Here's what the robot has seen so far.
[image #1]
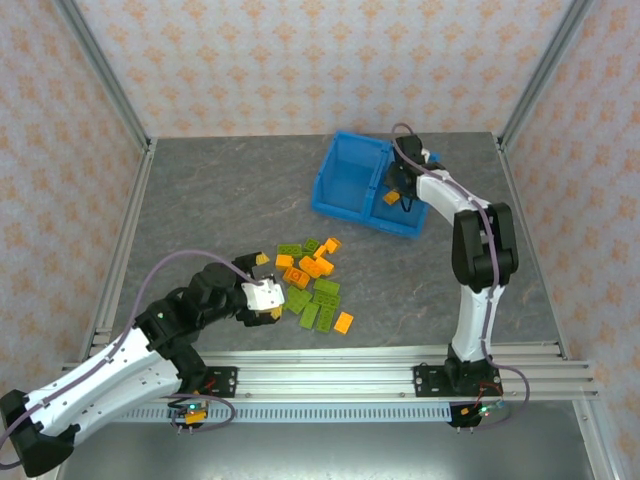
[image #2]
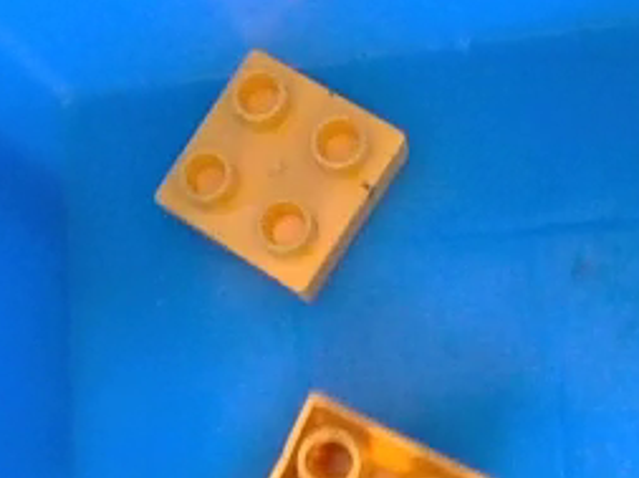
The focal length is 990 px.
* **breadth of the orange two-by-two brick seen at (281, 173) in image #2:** 32 millimeters
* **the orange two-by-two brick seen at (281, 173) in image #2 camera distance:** 165 millimeters
